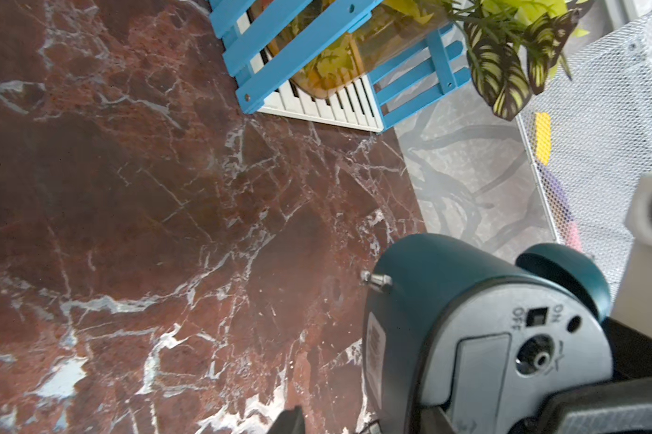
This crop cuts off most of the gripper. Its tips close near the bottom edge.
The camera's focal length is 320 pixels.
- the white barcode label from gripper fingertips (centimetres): 3
